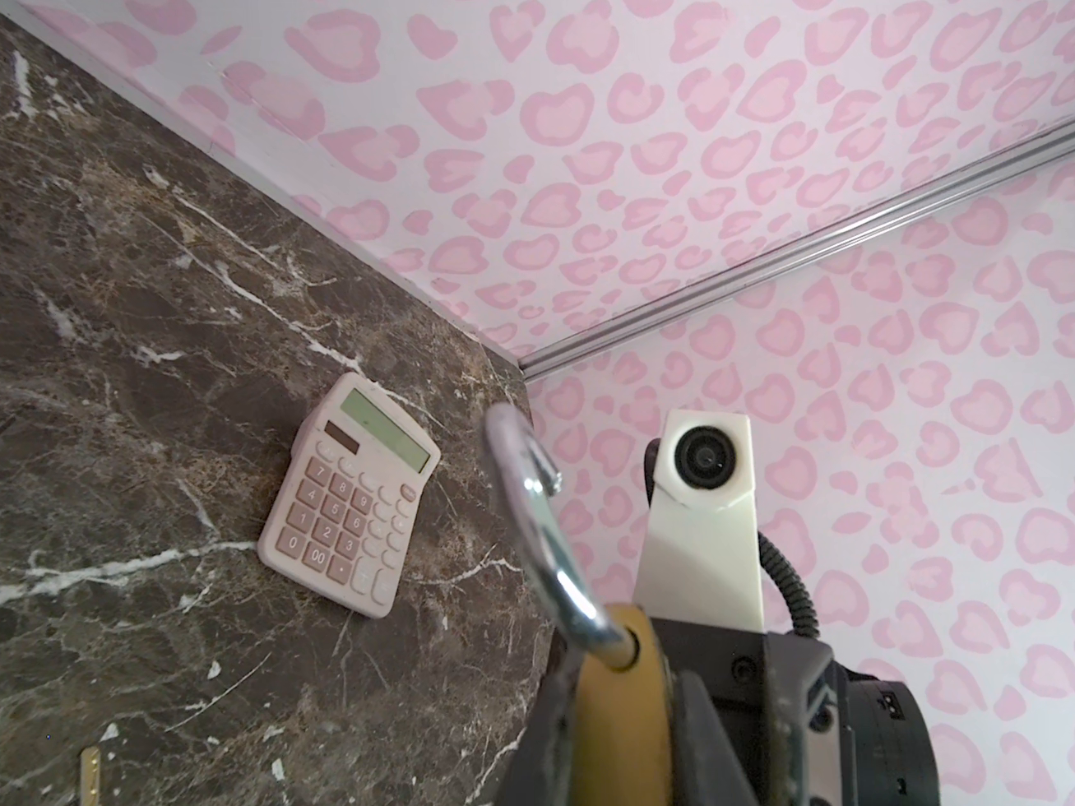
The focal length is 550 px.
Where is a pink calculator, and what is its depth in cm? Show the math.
Pixel: (335, 540)
Edges: (317, 592), (390, 397)
Apparent size = √((390 - 317)² + (592 - 397)²) = 208 px
True size ≈ 14.9 cm
Depth = focal length · true size / apparent size = 550 · 14.9 / 208 = 39.4 cm
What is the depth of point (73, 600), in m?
0.26
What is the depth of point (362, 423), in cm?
44.0
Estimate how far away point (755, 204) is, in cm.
74.5
